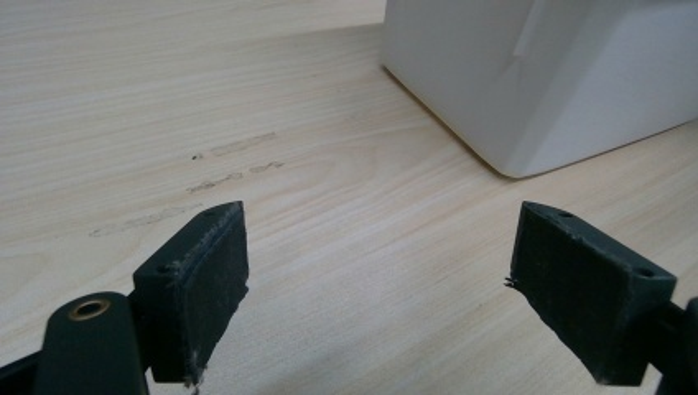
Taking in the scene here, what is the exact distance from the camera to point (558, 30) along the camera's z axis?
15.9 centimetres

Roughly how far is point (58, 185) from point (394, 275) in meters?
0.179

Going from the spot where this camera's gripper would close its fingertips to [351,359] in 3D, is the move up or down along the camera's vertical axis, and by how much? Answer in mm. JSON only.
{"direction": "down", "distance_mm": 56}

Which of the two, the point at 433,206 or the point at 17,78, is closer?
the point at 433,206

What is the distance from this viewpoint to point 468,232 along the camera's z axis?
18.8 cm

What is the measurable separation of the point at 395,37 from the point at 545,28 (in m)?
0.119

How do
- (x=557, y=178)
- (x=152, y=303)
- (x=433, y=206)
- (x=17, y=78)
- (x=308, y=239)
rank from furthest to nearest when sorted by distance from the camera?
(x=17, y=78) → (x=557, y=178) → (x=433, y=206) → (x=308, y=239) → (x=152, y=303)

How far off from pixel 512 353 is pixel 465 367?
2.3 cm

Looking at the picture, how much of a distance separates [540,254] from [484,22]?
15.1cm

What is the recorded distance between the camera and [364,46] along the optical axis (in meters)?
0.319

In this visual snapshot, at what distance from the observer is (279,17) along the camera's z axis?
0.346 m

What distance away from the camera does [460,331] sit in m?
0.152

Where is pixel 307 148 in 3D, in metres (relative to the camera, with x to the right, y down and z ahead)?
(-0.026, -0.030, 0.221)

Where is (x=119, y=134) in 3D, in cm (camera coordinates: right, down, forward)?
(-14.0, -3.9, 21.6)

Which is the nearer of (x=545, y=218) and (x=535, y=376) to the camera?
(x=545, y=218)

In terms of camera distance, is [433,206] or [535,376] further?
[433,206]

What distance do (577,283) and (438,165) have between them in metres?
0.151

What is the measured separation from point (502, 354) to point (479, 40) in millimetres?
160

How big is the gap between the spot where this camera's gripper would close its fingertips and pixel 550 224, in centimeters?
4.8

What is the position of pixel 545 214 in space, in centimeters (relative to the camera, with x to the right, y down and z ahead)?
(4.8, 0.4, 8.7)

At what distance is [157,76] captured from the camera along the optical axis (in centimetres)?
26.0

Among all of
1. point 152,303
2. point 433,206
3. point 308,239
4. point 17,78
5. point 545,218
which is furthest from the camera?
point 17,78

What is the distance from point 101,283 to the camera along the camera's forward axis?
0.151 meters

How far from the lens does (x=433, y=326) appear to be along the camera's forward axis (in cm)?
15.2

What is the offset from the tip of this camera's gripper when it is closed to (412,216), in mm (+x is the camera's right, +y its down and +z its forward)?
(24, 3, 79)

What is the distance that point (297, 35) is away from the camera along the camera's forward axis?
324mm

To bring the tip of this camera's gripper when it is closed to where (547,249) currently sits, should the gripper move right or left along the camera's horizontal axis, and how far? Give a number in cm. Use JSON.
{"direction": "right", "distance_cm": 3.8}
